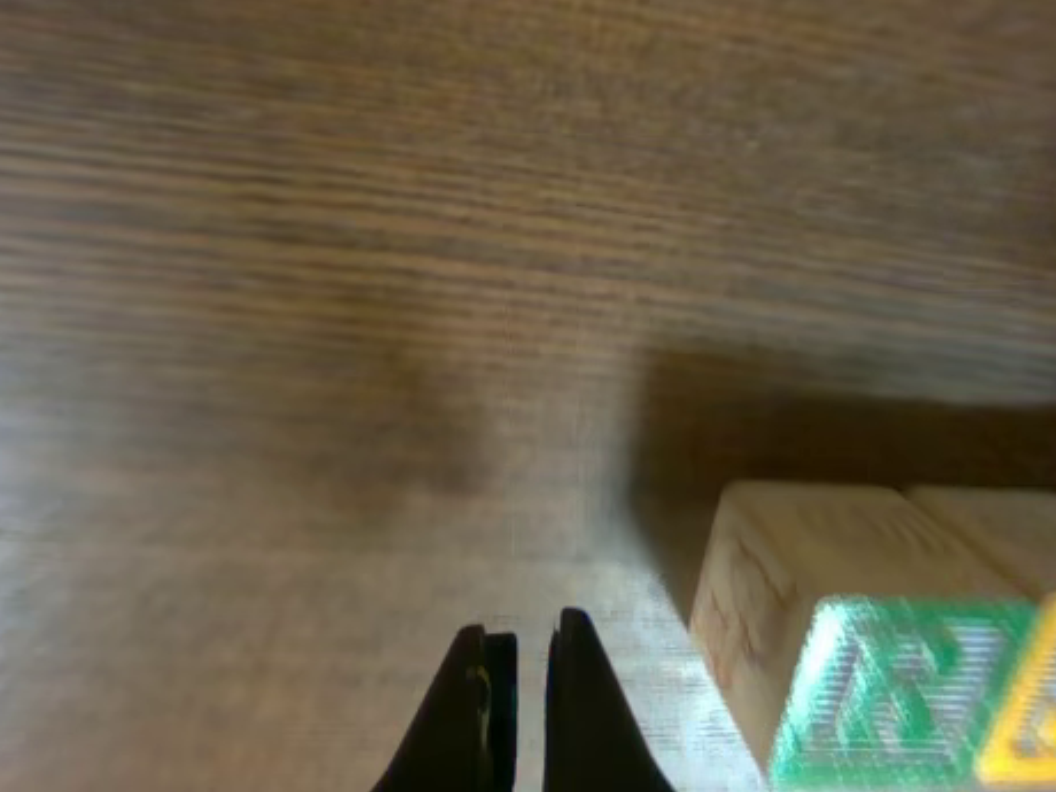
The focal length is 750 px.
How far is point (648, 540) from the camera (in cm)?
12.8
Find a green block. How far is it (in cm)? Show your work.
Pixel: (907, 662)
Edges: (790, 692), (999, 698)
Size in pixels = √((999 - 790)² + (698 - 692)²) = 209 px
Real size ≈ 2.8 cm
Distance from the camera = focal length × real size / size in pixels = 750 × 2.8 / 209 = 10.0 cm
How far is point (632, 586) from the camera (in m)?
0.130
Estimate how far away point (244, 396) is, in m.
0.111
